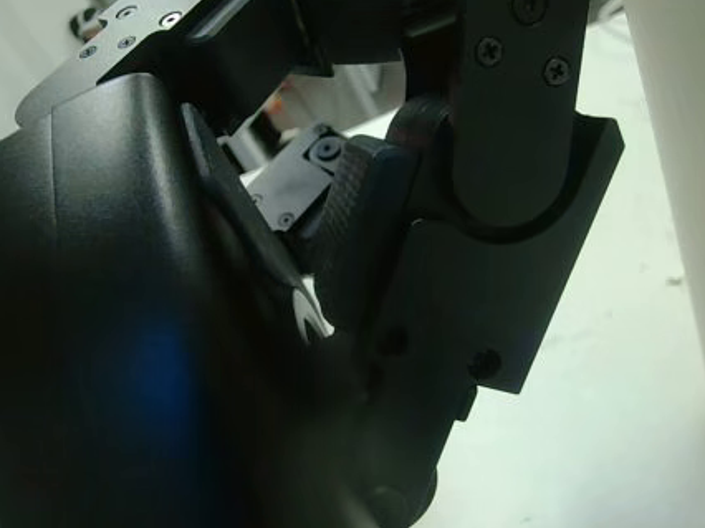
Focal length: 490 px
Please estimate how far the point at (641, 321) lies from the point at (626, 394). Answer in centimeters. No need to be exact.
4
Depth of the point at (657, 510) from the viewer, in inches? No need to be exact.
7
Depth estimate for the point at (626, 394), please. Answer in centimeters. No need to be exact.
21
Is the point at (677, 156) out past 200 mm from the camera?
no
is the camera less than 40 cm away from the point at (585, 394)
yes
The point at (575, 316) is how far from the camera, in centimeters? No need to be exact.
25
